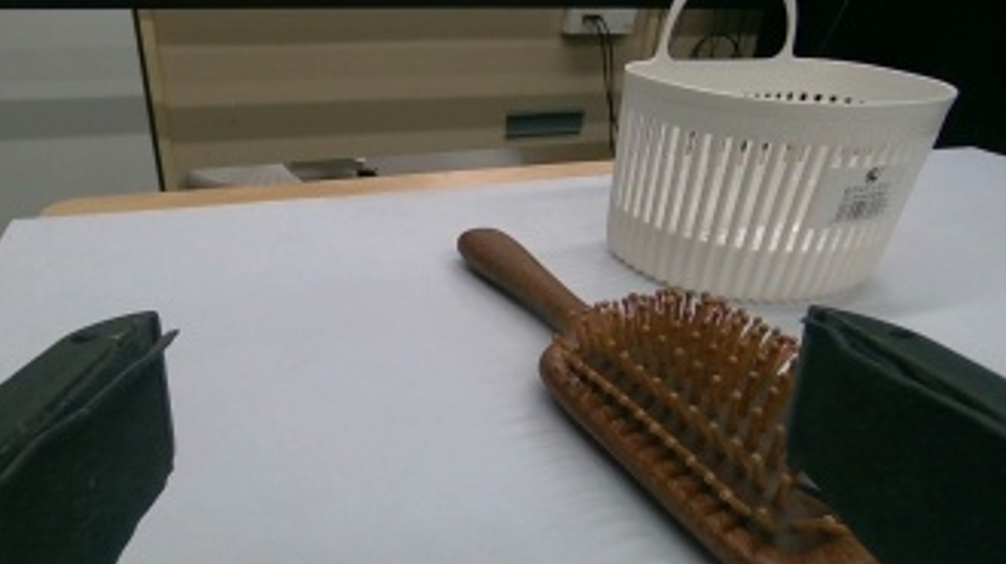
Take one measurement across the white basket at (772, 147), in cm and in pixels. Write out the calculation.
True size ~ 14.9 cm
Opposite edges: (626, 75), (901, 213)
Size in pixels = sqrt((901 - 626)**2 + (213 - 75)**2) = 308 px
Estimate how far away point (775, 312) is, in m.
0.324
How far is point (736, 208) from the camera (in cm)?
30.5
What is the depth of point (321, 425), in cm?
24.1
